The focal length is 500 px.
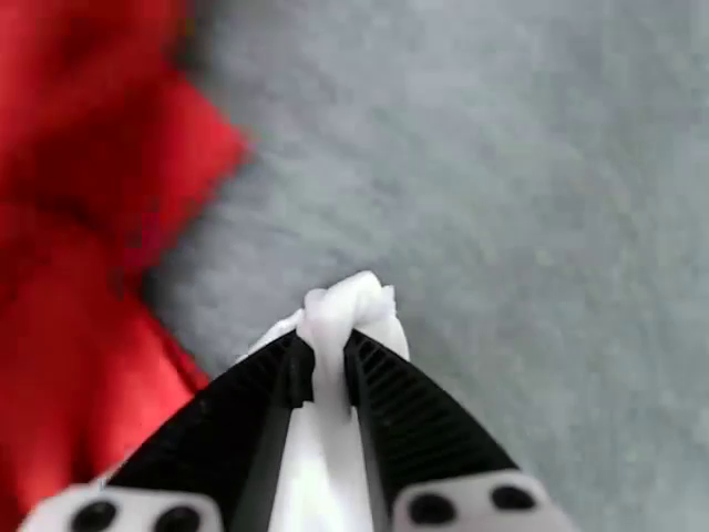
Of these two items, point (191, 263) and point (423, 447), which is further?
point (191, 263)

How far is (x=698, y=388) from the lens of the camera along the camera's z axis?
0.154m

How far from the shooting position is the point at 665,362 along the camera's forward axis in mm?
150

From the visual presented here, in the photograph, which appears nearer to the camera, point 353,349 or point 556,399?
point 353,349

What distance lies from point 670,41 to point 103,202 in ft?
0.457

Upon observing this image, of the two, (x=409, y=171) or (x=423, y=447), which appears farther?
(x=409, y=171)

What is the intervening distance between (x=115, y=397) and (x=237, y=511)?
0.218 feet

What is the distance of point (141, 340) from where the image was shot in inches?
4.98

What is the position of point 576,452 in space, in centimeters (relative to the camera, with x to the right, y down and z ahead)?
(7.2, 5.9, 15.5)

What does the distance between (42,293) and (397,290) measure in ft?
0.282

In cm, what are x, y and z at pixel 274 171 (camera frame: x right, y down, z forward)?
(-1.6, -2.1, 12.2)

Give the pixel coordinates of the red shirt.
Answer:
(78,222)

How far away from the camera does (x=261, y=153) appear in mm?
120

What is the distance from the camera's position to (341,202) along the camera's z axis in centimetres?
12.6

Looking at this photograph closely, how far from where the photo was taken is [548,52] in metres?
0.119

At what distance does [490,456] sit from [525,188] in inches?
2.77

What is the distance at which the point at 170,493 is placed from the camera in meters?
0.079

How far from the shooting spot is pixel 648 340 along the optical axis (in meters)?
0.147

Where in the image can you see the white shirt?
(349, 305)
